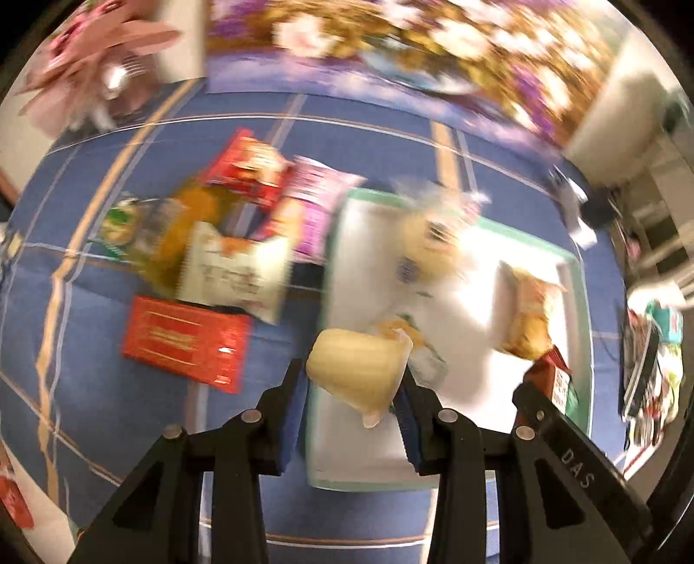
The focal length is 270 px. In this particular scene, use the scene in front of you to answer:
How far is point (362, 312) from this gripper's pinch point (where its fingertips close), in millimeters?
80

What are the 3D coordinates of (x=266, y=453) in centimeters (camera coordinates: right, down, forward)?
(-2.3, 4.5, 6.5)

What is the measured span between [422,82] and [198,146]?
0.30 metres

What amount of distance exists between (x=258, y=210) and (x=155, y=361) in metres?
0.16

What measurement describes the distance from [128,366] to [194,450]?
17.2 centimetres

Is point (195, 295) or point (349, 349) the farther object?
point (195, 295)

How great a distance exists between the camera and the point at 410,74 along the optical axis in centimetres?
25.2

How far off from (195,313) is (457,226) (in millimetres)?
204

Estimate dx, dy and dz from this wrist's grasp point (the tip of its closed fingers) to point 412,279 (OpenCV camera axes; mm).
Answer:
(49, -48, 60)

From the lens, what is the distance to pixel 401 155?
27.2cm

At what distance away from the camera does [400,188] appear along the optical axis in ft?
0.64

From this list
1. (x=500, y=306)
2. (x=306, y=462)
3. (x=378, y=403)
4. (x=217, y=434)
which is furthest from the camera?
(x=500, y=306)

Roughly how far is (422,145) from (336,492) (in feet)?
1.22

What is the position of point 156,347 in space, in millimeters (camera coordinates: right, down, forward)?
(-148, 39, 167)

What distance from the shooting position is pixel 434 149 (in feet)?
0.94

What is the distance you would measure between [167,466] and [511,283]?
294 mm

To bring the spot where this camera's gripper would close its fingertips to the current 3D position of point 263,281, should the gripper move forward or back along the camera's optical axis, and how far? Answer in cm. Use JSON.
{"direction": "forward", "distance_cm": 4.8}

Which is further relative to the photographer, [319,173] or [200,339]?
[319,173]

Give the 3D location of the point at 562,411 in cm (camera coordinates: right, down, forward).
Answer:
(13.9, 7.3, 11.7)

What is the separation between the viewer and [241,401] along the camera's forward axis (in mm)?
174

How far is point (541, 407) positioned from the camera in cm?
11.1

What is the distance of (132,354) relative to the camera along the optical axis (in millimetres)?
163

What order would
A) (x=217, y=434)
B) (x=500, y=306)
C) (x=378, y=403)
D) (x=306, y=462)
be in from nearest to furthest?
(x=217, y=434)
(x=378, y=403)
(x=306, y=462)
(x=500, y=306)

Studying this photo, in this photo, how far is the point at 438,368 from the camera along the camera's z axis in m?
0.17

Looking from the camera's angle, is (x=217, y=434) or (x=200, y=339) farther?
(x=200, y=339)

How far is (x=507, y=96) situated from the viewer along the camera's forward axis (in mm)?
241

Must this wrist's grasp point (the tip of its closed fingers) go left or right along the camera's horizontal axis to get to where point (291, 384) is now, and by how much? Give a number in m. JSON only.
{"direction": "left", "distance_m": 0.020}
